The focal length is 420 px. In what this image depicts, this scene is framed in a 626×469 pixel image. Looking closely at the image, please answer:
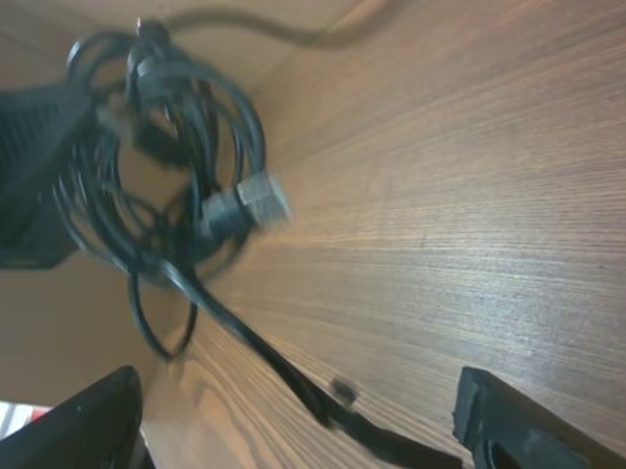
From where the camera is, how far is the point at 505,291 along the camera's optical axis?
285mm

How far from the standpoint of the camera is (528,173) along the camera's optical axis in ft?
0.98

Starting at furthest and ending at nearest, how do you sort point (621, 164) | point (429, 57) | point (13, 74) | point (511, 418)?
point (13, 74) → point (429, 57) → point (621, 164) → point (511, 418)

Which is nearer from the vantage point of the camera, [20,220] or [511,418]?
[511,418]

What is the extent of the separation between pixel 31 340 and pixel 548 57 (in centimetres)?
96.2

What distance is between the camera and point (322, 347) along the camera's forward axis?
437mm

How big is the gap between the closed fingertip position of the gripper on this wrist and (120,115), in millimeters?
143

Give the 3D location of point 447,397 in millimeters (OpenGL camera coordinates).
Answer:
(94, -114, -295)

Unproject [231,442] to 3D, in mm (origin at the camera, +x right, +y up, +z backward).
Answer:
(-104, -264, -534)

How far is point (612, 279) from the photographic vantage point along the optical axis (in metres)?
0.23

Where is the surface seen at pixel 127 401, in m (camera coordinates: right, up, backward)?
(-0.038, -0.034, -0.086)

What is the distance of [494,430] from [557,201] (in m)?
0.24

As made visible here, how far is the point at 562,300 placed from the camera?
9.93 inches

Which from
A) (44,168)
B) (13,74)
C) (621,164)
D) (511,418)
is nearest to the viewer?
(511,418)

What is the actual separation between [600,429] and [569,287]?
0.252 feet

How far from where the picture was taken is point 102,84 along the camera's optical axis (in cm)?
18.0

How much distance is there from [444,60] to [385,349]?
0.28 metres

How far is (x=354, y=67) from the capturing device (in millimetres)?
581

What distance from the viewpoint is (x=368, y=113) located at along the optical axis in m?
0.51

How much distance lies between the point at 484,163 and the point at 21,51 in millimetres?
942

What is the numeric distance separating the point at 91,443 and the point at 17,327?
0.93 m

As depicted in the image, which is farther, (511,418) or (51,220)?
(51,220)

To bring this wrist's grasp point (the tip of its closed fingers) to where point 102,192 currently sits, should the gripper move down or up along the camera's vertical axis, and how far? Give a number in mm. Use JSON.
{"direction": "up", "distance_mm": 54}

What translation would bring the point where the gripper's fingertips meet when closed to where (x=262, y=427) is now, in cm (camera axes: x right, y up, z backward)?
(-5.5, -18.7, -38.7)

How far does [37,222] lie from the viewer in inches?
7.44

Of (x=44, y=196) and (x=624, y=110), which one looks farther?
(x=624, y=110)

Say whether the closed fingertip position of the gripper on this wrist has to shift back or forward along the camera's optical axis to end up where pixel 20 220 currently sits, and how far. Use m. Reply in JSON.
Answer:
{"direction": "forward", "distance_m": 0.087}
